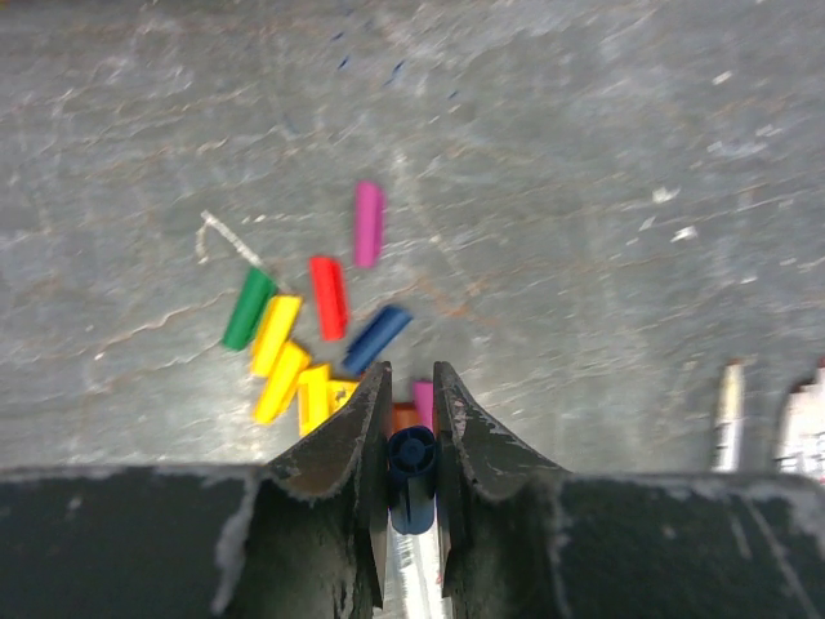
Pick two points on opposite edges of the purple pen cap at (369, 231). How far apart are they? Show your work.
Real span ≈ 4.2 cm
Opposite edges: (369, 181), (369, 267)
Apparent span = 267 − 181 = 86 px
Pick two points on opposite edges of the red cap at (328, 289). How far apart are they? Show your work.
Real span ≈ 4.1 cm
Opposite edges: (324, 256), (336, 339)
Apparent span = √((336 − 324)² + (339 − 256)²) = 84 px
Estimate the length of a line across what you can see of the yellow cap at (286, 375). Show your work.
Real span ≈ 4.0 cm
Opposite edges: (267, 421), (299, 347)
Apparent span = √((299 − 267)² + (421 − 347)²) = 81 px
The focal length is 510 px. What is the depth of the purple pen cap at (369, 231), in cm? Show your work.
Depth = focal length × real span / apparent span = 510 × 4.2 / 86 = 24.9 cm
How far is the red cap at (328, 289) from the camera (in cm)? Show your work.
Depth = focal length × real span / apparent span = 510 × 4.1 / 84 = 24.9 cm
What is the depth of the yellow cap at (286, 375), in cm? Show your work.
Depth = focal length × real span / apparent span = 510 × 4.0 / 81 = 25.2 cm
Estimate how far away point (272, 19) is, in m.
0.252
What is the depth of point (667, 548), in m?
0.031
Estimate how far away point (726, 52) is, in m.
0.277
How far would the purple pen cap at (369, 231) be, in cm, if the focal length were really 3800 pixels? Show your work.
Depth = focal length × real span / apparent span = 3800 × 4.2 / 86 = 185.6 cm
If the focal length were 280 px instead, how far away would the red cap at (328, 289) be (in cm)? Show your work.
Depth = focal length × real span / apparent span = 280 × 4.1 / 84 = 13.7 cm
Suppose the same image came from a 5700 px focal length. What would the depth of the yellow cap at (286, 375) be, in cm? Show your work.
Depth = focal length × real span / apparent span = 5700 × 4.0 / 81 = 281.5 cm
